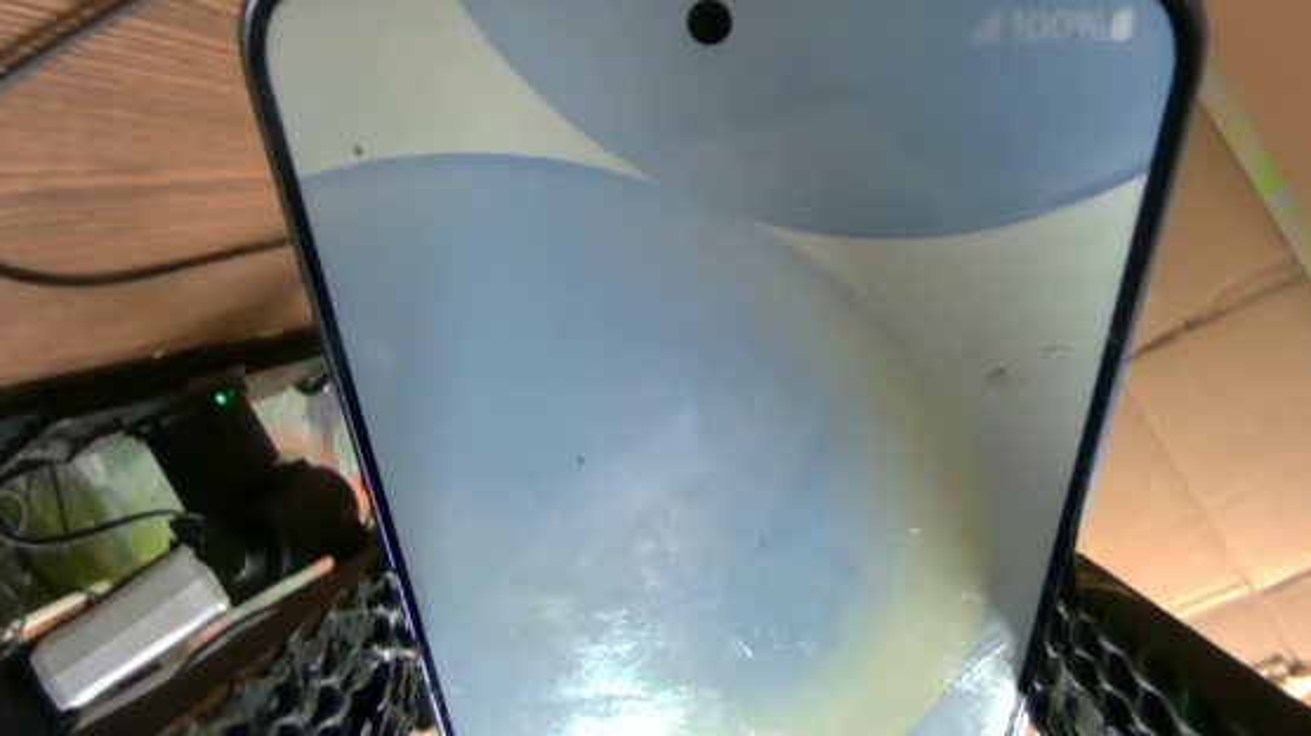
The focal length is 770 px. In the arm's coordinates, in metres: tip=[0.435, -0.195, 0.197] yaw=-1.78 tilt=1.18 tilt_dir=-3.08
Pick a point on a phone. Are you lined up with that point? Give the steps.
Phone: pixel (722, 194)
Spot straight below the gripper: (729, 584)
Gap right in the picture ≈ 0.023 m
Gap up in the picture ≈ 0.033 m
Picture right, in the arm's axes = (cos(yaw), sin(yaw)) = (cos(-1.78), sin(-1.78)) = (-0.208, -0.978)
Picture up, in the arm's axes = (-sin(yaw), cos(yaw)) = (0.978, -0.208)
Move = gap right · picture right + gap up · picture up = 0.023 · (-0.208, -0.978) + 0.033 · (0.978, -0.208) = (0.027, -0.029) m
Goal = tip + move = (0.435, -0.195) + (0.027, -0.029) = (0.462, -0.224) m
Distance to move = √(0.027² + (-0.029)²) = 0.040 m
Lined up (within 0.02 m)? 0.040 ≥ 0.02, so no
